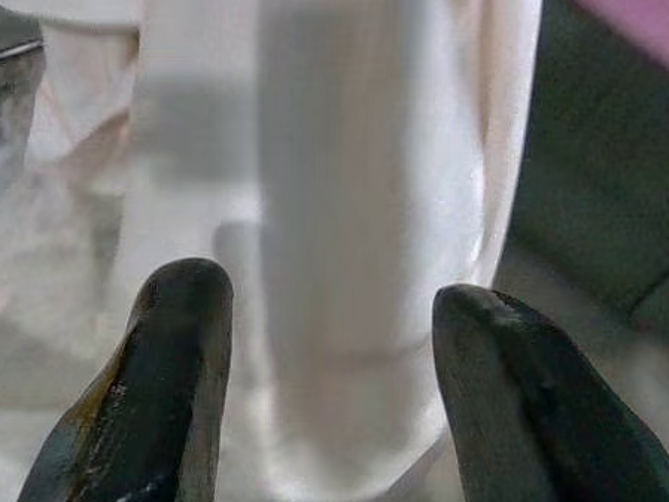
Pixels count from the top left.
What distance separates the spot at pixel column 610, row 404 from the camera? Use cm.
Looking through the camera, the spot at pixel column 610, row 404 is about 6.8cm away.
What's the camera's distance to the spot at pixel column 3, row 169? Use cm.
The spot at pixel column 3, row 169 lies at roughly 93.8cm from the camera.
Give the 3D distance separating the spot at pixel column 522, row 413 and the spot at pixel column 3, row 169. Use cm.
Between the spot at pixel column 522, row 413 and the spot at pixel column 3, row 169, the distance is 104.4cm.
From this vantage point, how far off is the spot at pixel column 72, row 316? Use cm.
The spot at pixel column 72, row 316 appears at a camera distance of 80.9cm.
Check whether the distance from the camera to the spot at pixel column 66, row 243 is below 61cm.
no
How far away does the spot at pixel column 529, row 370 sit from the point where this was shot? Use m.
The depth of the spot at pixel column 529, row 370 is 0.073m.
